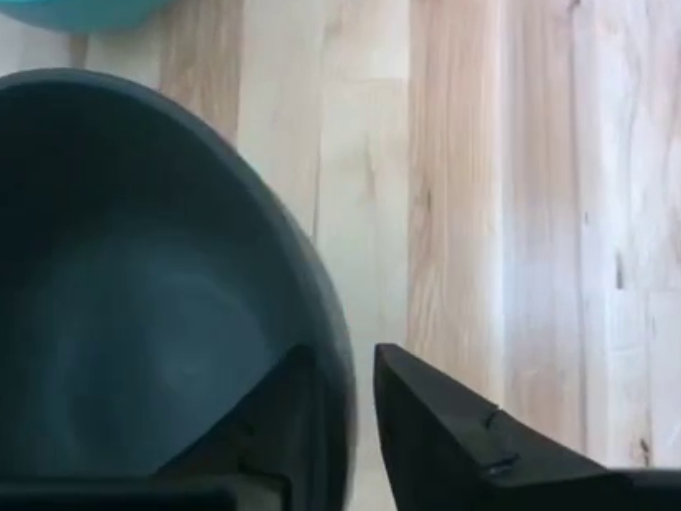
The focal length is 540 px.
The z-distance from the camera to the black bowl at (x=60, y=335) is 155 millimetres.
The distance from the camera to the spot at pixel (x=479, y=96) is 269 millimetres.
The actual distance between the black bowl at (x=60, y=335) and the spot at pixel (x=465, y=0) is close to 244 millimetres.
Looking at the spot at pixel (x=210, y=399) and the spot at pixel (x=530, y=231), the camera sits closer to the spot at pixel (x=210, y=399).
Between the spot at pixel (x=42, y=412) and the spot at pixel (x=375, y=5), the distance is 243 millimetres.
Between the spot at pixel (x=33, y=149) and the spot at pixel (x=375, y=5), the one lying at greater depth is the spot at pixel (x=375, y=5).
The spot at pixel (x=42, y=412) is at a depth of 147 millimetres.
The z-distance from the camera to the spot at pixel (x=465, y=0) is 277 millimetres.
